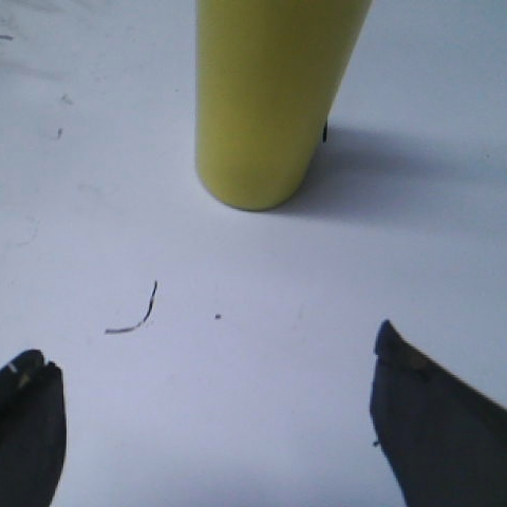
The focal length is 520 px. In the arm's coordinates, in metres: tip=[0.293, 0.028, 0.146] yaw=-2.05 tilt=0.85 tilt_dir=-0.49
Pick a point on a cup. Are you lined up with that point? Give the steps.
Cup: pixel (274, 57)
Where the gripper would land if it went straight down: (213, 454)
Offset right in the image: about 0.023 m
Offset up in the image: about 0.118 m
Image right, in the arm's axes = (cos(yaw), sin(yaw)) = (cos(-2.05), sin(-2.05)) = (-0.461, -0.887)
Image up, in the arm's axes = (-sin(yaw), cos(yaw)) = (0.887, -0.461)
Move = offset right * image right + offset up * image up = 0.023 * (-0.461, -0.887) + 0.118 * (0.887, -0.461) = (0.094, -0.075) m
Goal = tip + move = (0.293, 0.028) + (0.094, -0.075) = (0.387, -0.047) m
Length of the move = sqrt(0.094^2 + (-0.075)^2) = 0.120 m
Lined up (within 0.02 m)? 0.120 >= 0.02, so no
